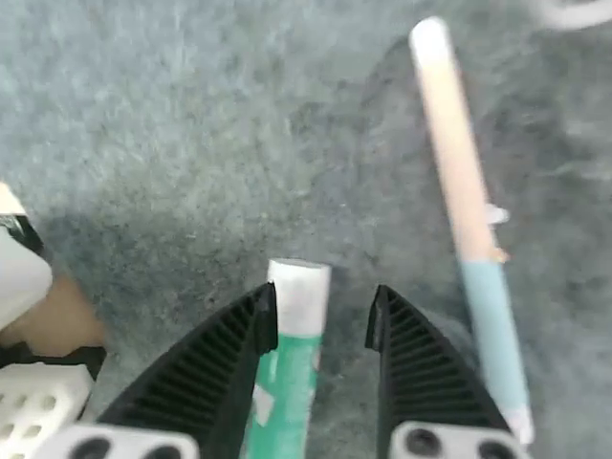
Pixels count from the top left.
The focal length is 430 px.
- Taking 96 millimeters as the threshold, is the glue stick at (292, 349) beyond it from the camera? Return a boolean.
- true
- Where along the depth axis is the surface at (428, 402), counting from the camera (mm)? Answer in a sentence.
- The depth is 86 millimeters.
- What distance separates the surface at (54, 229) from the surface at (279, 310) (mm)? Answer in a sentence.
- It comes to 85 millimeters.
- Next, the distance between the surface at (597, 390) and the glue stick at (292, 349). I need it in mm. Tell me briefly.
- Looks like 108 millimeters.
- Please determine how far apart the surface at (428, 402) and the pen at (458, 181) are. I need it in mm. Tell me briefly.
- 78 millimeters or so.
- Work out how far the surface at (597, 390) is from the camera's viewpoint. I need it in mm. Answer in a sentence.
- The camera is 150 millimeters from the surface at (597, 390).
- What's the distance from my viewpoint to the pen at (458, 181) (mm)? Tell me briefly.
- 141 millimeters from the camera.
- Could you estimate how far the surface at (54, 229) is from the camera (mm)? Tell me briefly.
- About 150 millimeters.
